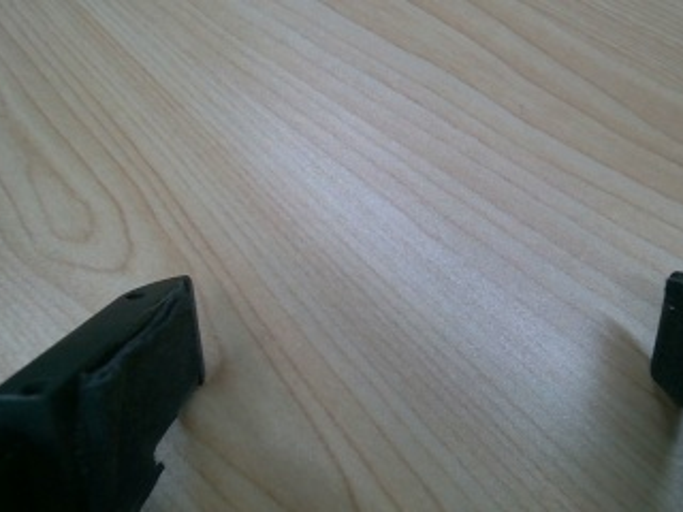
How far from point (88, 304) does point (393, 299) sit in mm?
68

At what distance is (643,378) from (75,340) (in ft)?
0.332

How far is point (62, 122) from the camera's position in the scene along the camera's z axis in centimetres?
13.3

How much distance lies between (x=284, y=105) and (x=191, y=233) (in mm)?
45

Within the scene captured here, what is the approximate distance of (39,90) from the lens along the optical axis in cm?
14.0

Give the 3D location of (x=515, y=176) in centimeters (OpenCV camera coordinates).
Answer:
(4.4, -2.0, 11.5)

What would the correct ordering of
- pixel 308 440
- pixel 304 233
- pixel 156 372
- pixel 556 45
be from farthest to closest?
pixel 556 45 → pixel 304 233 → pixel 308 440 → pixel 156 372

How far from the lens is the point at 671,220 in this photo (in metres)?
0.105

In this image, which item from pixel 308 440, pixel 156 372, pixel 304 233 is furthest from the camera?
pixel 304 233

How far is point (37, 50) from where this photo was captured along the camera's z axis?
0.148 metres

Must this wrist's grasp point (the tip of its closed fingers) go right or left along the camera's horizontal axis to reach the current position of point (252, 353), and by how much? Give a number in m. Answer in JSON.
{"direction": "left", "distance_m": 0.037}

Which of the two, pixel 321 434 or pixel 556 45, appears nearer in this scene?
pixel 321 434

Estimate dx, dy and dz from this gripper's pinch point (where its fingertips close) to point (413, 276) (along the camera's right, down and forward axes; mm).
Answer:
(-3, -2, -7)

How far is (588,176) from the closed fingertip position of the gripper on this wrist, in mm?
51

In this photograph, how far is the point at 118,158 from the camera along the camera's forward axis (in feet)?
0.414

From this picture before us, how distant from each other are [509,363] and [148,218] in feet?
0.296

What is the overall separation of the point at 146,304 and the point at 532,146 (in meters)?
0.099

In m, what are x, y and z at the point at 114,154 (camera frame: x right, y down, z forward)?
(-0.059, -0.027, 0.127)

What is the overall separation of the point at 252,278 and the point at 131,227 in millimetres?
34

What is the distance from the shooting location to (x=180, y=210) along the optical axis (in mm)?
117

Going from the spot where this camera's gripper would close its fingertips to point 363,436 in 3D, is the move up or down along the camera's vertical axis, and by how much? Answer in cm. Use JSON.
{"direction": "down", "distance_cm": 2.9}

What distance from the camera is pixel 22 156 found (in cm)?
12.9

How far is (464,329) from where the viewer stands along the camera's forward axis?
0.321 feet

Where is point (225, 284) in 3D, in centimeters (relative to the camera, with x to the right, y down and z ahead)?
(-2.6, 0.6, 10.7)

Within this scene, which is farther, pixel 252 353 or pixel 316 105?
pixel 316 105

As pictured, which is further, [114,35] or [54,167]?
[114,35]

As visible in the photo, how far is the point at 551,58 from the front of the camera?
13.2 cm
